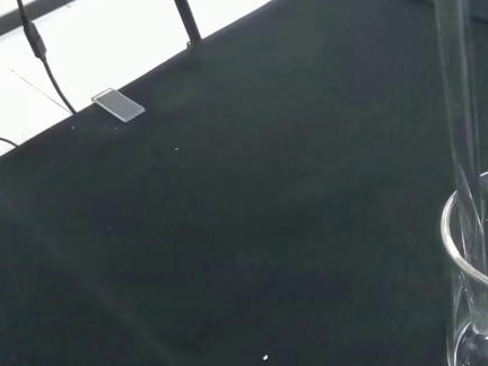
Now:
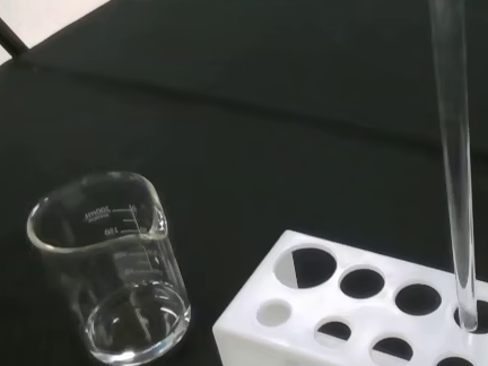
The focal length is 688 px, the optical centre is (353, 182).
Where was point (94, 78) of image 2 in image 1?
[428, 4]
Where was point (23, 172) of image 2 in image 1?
[354, 110]
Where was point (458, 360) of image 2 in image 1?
out of view
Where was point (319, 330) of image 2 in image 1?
out of view
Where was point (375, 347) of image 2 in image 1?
out of view
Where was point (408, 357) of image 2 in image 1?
out of view
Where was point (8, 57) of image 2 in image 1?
out of view
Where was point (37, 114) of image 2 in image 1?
[367, 40]
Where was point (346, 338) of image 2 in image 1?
out of view
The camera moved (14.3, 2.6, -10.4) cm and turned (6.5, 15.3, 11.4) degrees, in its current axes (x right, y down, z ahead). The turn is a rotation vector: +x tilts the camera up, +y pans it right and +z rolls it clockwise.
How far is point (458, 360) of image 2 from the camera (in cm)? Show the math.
Match in image 1: out of view, so can't triangulate
Depth ≈ 30.8 cm
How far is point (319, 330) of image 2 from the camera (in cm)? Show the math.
Match in image 1: out of view, so can't triangulate
Depth ≈ 32.2 cm
